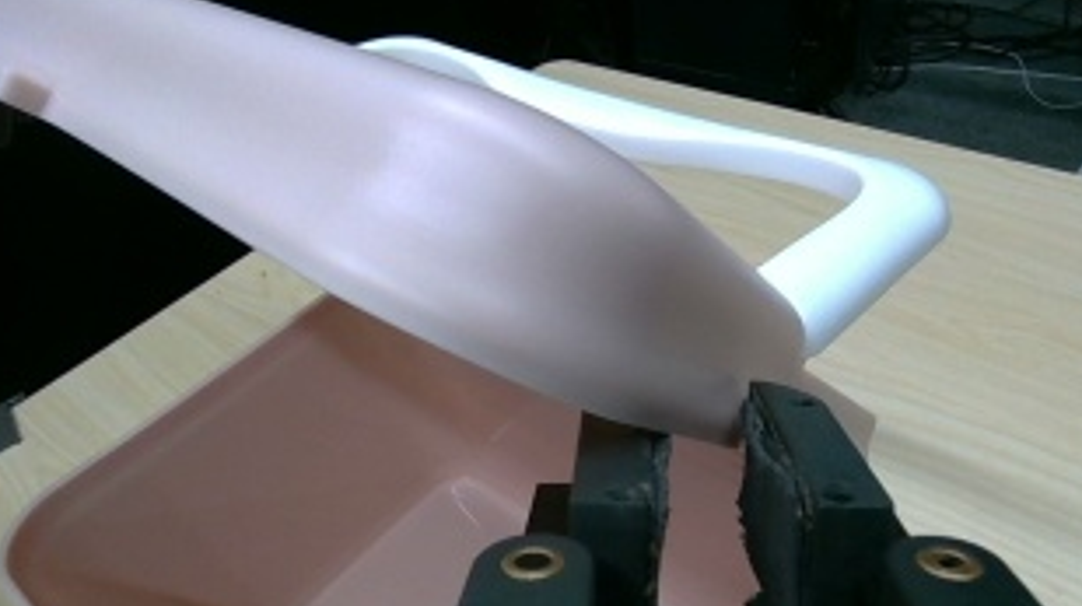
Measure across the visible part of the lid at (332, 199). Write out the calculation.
Physical size ~ 2.5 cm
Edge pixels: (298, 273), (397, 64)
Size in pixels = sqrt((397 - 298)**2 + (273 - 64)**2) = 231 px
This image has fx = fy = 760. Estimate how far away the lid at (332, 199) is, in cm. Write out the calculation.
Distance = focal length * physical size / size in pixels = 760 * 2.5 / 231 = 8.2 cm
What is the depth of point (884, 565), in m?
0.071
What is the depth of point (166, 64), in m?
0.094
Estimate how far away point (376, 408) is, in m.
0.328
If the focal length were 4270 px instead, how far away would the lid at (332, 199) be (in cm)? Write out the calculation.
Distance = focal length * physical size / size in pixels = 4270 * 2.5 / 231 = 46.2 cm
